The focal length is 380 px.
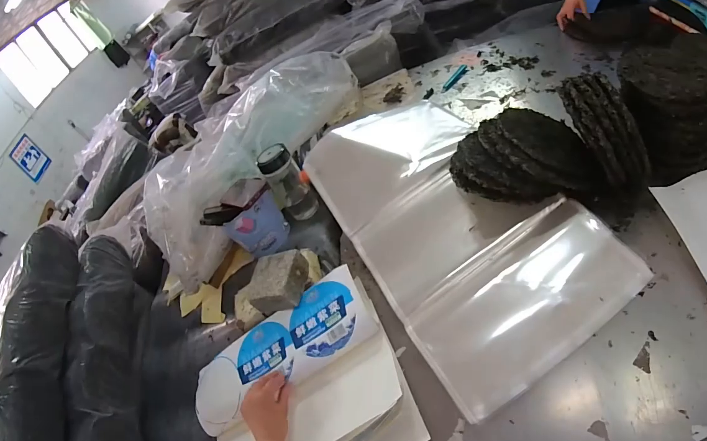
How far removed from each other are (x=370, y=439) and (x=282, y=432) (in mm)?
145

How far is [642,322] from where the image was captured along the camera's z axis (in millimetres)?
417

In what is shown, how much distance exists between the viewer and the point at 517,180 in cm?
55.7

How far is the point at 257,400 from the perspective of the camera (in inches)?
21.14

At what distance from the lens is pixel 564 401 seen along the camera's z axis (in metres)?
0.414

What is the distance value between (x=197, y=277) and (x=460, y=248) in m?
0.560

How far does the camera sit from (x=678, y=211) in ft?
1.504

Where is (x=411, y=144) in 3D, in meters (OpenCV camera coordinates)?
(0.117, -0.160, 0.789)

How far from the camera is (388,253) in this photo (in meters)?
0.696

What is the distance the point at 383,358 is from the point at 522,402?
0.721 feet

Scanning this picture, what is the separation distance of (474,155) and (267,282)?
1.391ft

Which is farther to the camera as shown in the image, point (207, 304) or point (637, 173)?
point (207, 304)

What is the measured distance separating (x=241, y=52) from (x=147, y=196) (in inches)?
48.14

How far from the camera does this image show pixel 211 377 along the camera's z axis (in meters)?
0.671

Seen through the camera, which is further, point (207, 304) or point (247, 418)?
point (207, 304)

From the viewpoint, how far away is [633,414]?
0.352m

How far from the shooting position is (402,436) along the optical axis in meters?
0.472

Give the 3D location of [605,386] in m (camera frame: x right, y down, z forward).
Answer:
(0.332, 0.225, 0.396)

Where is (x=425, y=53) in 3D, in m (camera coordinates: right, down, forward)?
(0.239, -0.626, 1.311)

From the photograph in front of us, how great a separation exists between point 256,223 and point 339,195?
18.7cm
